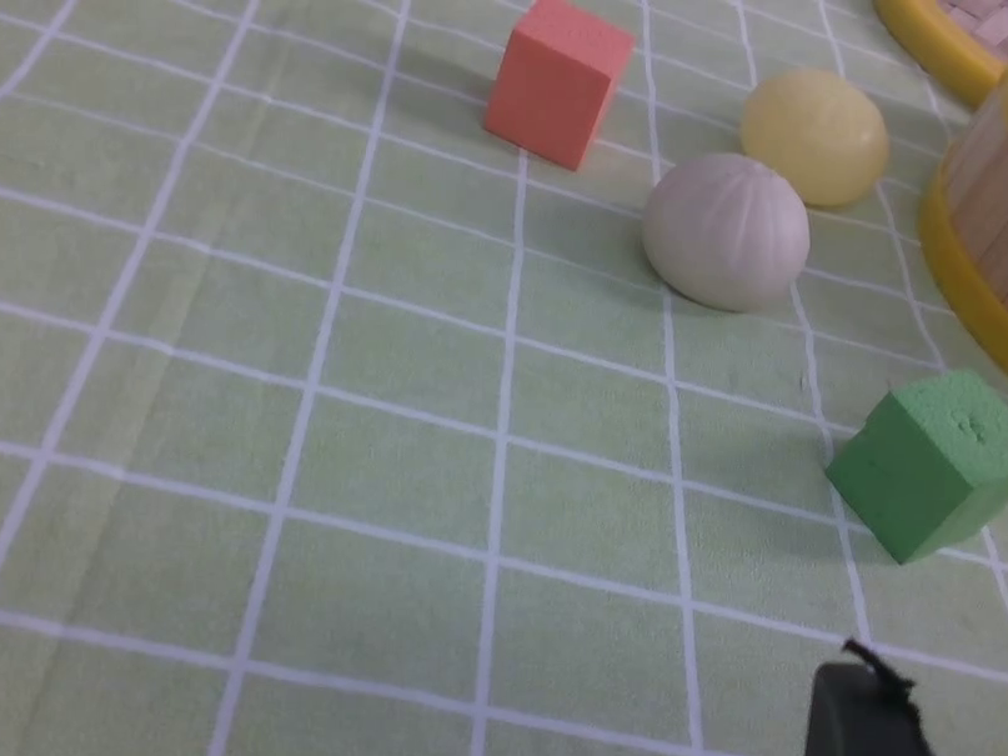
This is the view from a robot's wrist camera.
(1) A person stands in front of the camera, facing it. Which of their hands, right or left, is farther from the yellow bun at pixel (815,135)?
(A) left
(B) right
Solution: B
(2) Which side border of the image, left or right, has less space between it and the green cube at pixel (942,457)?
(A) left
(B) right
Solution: B
